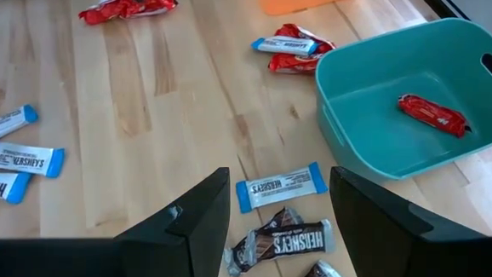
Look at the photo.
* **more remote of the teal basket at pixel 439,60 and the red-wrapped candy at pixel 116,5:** red-wrapped candy
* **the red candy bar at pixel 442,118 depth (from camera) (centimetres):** 32
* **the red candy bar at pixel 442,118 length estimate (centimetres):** 9
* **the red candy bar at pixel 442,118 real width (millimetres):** 25
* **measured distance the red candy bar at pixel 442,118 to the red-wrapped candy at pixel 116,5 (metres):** 0.46
